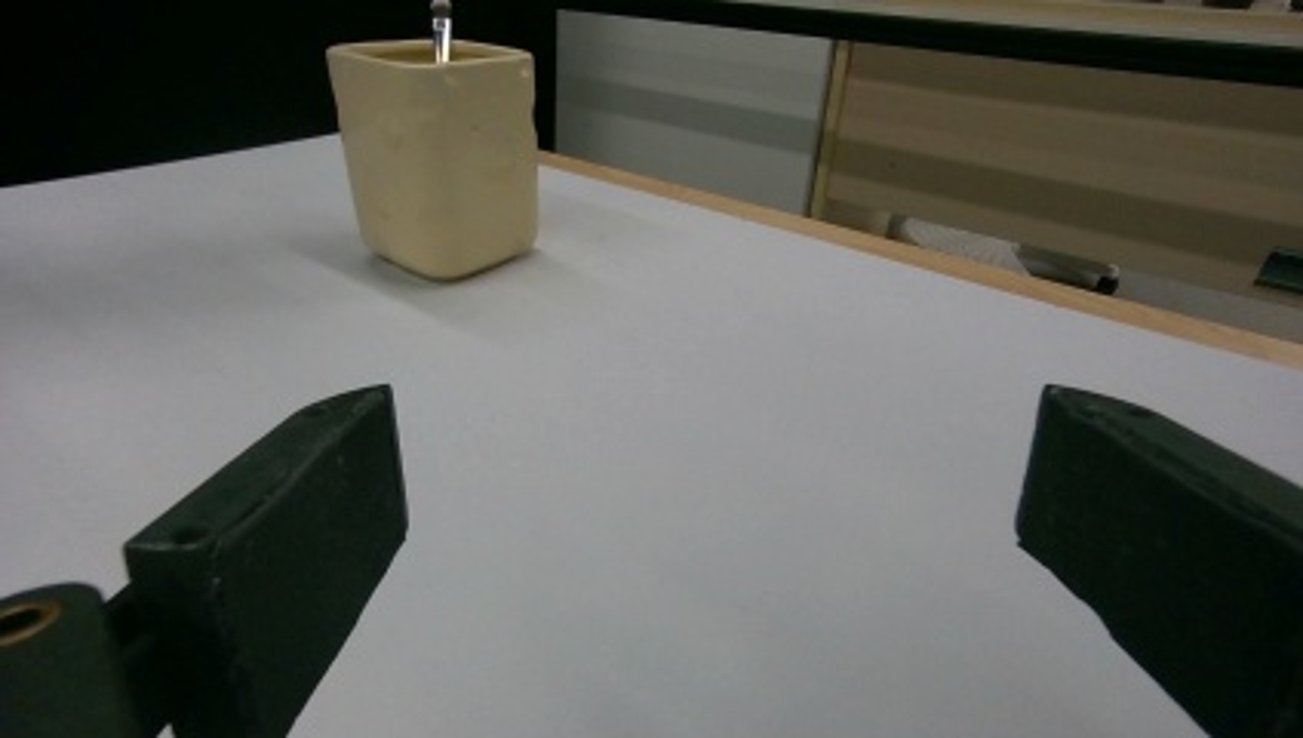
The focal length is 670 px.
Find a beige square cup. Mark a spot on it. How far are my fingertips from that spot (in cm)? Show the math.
Where the fingertips would meet: at (702, 407), depth: about 11.2 cm
Beige square cup: at (437, 118), depth: about 31.0 cm
Ahead = object depth - fingertip depth = 31.0 - 11.2 = 19.8 cm
Right of the fingertips: about -10.7 cm
Down from the fingertips: about -12.3 cm
Distance = sqrt(ahead^2 + right^2 + down^2) = sqrt(19.8^2 + (-10.7)^2 + (-12.3)^2) = 25.6 cm
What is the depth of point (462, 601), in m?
0.184
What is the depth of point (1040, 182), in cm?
126.7
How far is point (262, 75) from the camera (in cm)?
96.9
